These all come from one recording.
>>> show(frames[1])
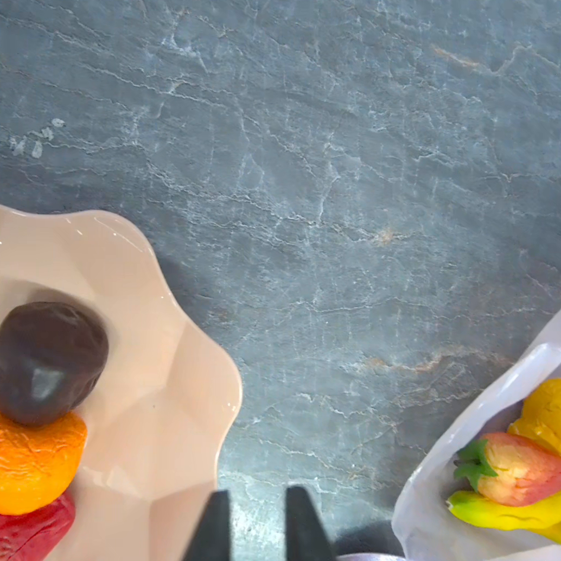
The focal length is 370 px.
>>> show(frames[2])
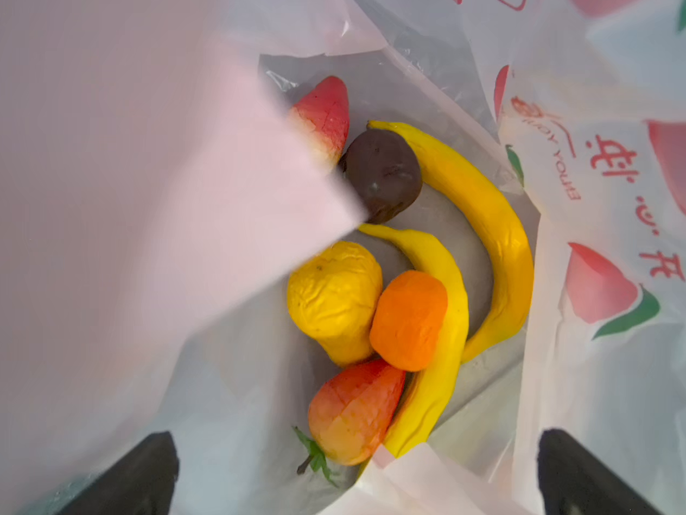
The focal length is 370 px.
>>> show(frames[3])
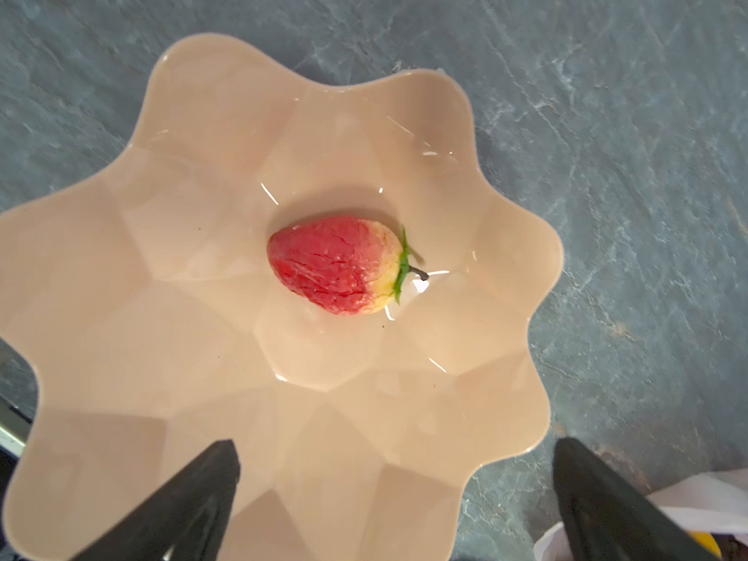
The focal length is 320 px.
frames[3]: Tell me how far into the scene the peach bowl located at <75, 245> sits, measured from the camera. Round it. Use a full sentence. The depth at the peach bowl located at <75, 245> is 0.13 meters.
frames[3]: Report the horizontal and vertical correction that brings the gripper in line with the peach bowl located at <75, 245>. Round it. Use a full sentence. The in-plane displacement between the gripper axis and the peach bowl located at <75, 245> amounts to 0.12 meters left and 0.04 meters up.
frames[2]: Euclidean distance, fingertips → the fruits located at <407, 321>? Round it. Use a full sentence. From the end effector fingertips to the fruits located at <407, 321> it is 0.13 meters.
